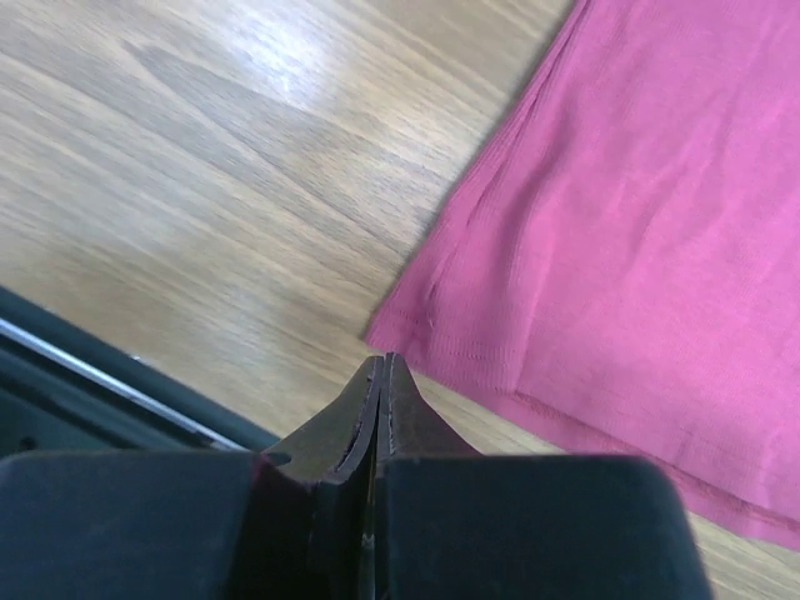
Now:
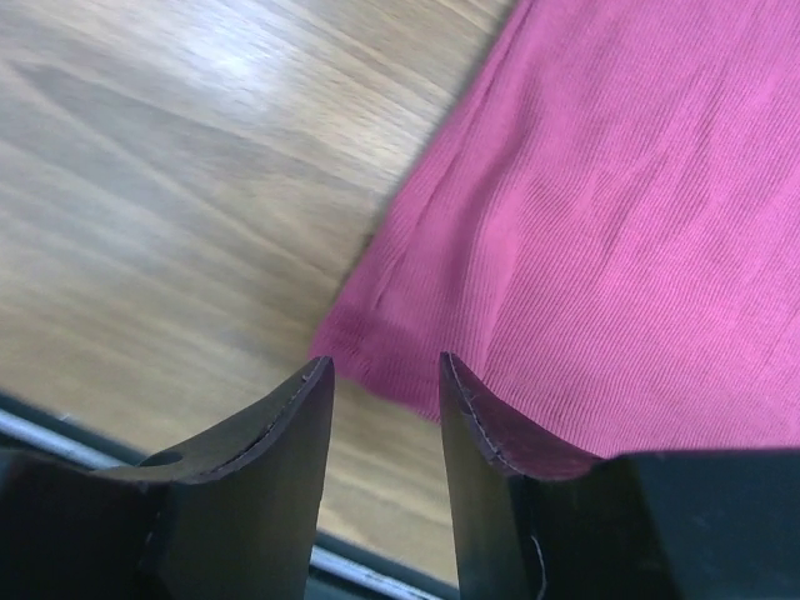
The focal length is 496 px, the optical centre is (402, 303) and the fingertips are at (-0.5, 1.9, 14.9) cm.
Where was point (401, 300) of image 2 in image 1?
[453, 289]
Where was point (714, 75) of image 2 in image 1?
[728, 98]
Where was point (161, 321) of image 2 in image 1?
[232, 276]
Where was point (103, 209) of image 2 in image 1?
[187, 171]
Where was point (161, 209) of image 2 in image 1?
[239, 174]
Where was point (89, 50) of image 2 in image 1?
[189, 35]
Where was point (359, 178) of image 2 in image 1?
[413, 156]
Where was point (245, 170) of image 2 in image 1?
[314, 144]
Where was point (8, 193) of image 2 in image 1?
[108, 153]
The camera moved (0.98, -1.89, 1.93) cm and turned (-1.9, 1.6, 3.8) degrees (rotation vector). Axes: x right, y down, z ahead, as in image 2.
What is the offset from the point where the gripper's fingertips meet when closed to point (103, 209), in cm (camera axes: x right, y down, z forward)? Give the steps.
Match in image 1: (187, 171)
Lens distortion: small
Corrected for the turn = (187, 171) rotated by (1.9, -1.6, -3.8) degrees = (159, 167)
Shift in x = 159 - 103 = 56 px
Pixels from centre = 159 - 402 = -243 px
Depth = (focal length · move right - pixels from centre · move ahead) / shift = (496 · 0.98 - (-243) · 1.93) / 56 = (486.08 - (-468.99)) / 56 = 955.07 / 56 = 17.1 cm
Right of the camera ≈ -10.5 cm
Down from the camera ≈ -3.3 cm
Offset = (right, down, depth) - fingertips = (-10.5, -3.3, 17.1) - (-0.5, 1.9, 14.9) = (-10.0, -5.2, 2.2) cm
Between the fingers? no
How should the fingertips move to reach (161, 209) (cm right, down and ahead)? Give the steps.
Match in image 1: (239, 174)
Lens distortion: small
Corrected for the turn = (239, 174) rotated by (1.9, -1.6, -3.8) degrees = (213, 167)
Shift in x = 213 - 161 = 52 px
Pixels from centre = 213 - 402 = -189 px
Depth = (focal length · move right - pixels from centre · move ahead) / shift = (496 · 0.98 - (-189) · 1.93) / 52 = (486.08 - (-364.77)) / 52 = 850.85 / 52 = 16.4 cm
Right of the camera = (x - centre x) · depth / focal length = (161 - 402) · 16.4 / 496 = -8.0 cm
Down from the camera = (y - centre y) · depth / focal length = (209 - 303) · 16.4 / 496 = -3.1 cm
Offset = (right, down, depth) - fingertips = (-8.0, -3.1, 16.4) - (-0.5, 1.9, 14.9) = (-7.5, -5.0, 1.5) cm
Between the fingers? no
